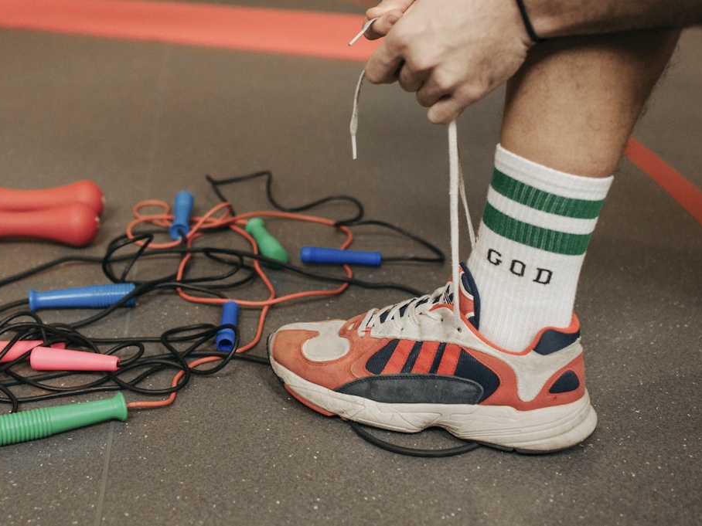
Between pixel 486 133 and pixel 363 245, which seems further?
pixel 486 133

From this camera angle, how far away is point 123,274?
1035 mm

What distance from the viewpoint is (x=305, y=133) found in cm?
171

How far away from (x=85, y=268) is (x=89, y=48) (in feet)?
5.21

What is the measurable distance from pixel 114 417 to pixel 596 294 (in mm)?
777

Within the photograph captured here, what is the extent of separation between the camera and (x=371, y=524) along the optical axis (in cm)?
67

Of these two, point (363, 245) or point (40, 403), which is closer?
point (40, 403)

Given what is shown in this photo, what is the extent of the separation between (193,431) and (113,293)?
0.31 m

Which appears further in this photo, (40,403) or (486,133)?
(486,133)

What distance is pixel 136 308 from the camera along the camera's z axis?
1.00 m

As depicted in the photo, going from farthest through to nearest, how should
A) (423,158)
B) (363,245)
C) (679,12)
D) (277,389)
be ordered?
1. (423,158)
2. (363,245)
3. (277,389)
4. (679,12)

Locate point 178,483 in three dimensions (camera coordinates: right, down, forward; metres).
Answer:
(-0.19, 0.24, 0.70)

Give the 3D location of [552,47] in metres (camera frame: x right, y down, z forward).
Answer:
(0.19, -0.21, 0.64)

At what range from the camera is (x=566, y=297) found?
72 cm

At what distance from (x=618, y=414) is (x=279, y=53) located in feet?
6.46

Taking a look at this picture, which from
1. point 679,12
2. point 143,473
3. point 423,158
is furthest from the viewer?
point 423,158

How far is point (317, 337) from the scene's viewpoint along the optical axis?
2.76 feet

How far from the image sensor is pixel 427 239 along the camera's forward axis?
1241 millimetres

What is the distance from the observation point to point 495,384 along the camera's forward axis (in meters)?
0.75

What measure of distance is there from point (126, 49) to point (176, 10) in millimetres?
760

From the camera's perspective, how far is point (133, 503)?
0.68m

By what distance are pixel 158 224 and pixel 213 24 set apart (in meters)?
1.85

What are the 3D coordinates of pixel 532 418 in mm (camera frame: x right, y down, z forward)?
(205, 176, 750)
